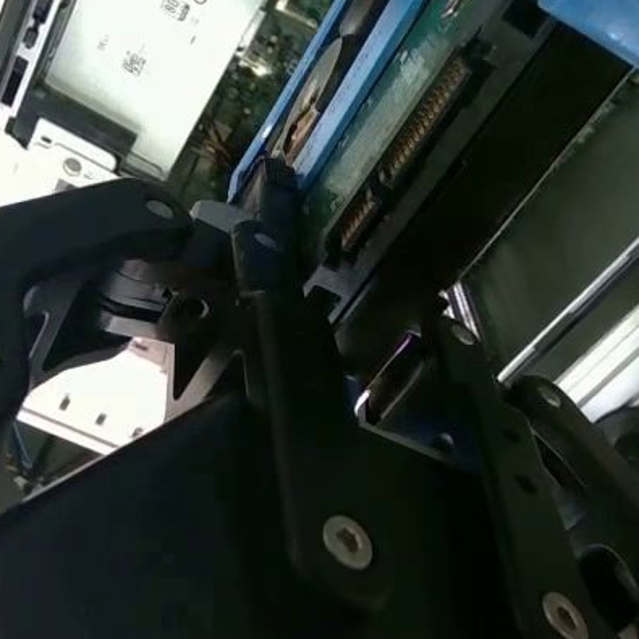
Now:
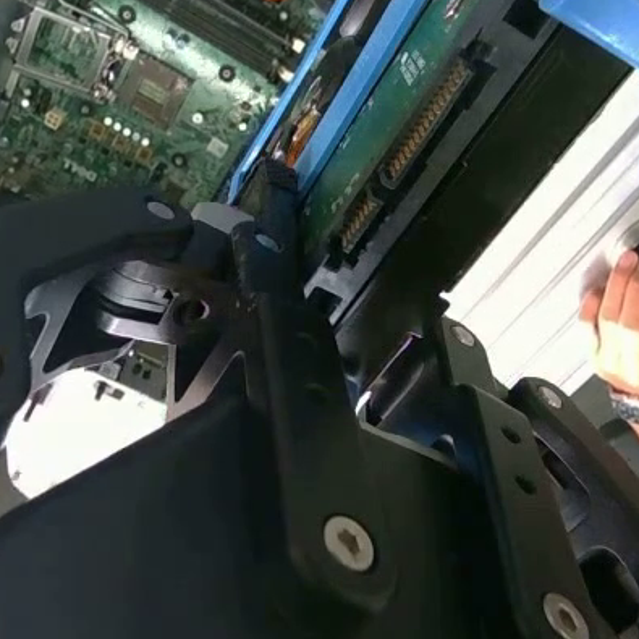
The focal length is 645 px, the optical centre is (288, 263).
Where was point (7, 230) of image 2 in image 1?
on the gripper
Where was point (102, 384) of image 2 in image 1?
hidden
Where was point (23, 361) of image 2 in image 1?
on the gripper
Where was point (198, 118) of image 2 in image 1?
hidden
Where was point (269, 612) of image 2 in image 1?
on the gripper
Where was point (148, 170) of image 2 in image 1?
hidden
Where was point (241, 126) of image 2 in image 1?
hidden
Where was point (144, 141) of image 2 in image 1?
hidden
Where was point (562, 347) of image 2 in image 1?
out of view
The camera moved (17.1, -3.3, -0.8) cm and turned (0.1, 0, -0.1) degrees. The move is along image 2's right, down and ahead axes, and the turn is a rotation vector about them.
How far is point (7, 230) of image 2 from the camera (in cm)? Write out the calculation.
Same point in image 1: it moves with the camera, so can't triangulate
Estimated depth ≈ 8.8 cm
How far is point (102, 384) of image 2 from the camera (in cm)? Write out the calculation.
Same point in image 1: hidden, so can't triangulate
Estimated depth ≈ 38.2 cm
